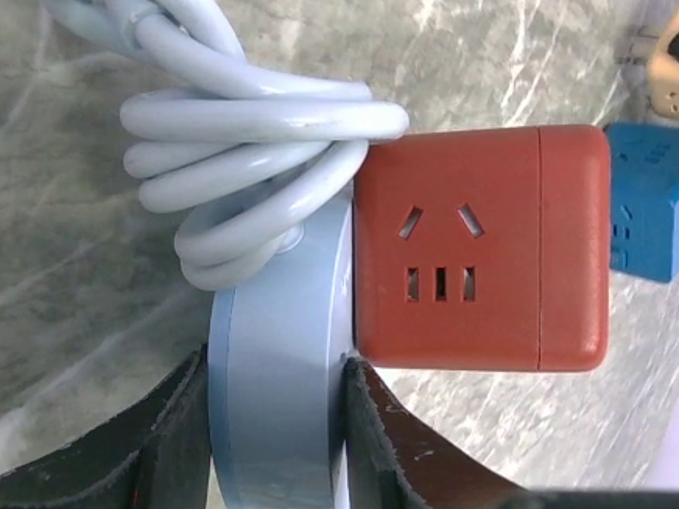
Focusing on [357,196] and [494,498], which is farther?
[357,196]

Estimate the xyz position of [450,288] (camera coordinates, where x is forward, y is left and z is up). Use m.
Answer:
(0.142, -0.025, -0.008)

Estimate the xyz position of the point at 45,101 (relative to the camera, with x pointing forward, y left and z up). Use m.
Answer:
(0.143, 0.070, 0.036)

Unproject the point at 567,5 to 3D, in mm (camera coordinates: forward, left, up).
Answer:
(298, -106, 116)

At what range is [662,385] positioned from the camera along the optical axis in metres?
0.623

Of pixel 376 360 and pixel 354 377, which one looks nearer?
pixel 354 377

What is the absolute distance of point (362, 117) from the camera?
0.392 ft

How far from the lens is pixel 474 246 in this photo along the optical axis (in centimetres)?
14.1

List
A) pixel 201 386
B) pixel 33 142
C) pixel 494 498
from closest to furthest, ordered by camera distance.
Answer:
1. pixel 494 498
2. pixel 201 386
3. pixel 33 142

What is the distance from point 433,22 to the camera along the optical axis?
234mm

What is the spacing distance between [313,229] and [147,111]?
0.148 feet

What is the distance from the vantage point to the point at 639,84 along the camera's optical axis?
1.246 ft

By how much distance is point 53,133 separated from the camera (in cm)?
14.6

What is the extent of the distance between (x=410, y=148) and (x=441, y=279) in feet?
0.102

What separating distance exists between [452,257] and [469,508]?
8.3 centimetres

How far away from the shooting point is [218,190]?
120 mm

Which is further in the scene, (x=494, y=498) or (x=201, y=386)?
(x=201, y=386)

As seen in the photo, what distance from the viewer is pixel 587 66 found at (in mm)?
328

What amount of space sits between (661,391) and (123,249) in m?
0.618

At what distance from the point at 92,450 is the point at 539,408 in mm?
373

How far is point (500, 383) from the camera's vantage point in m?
0.355

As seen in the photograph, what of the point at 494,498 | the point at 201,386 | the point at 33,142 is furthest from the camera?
the point at 33,142

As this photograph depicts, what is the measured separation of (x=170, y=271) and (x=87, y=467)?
10.6cm
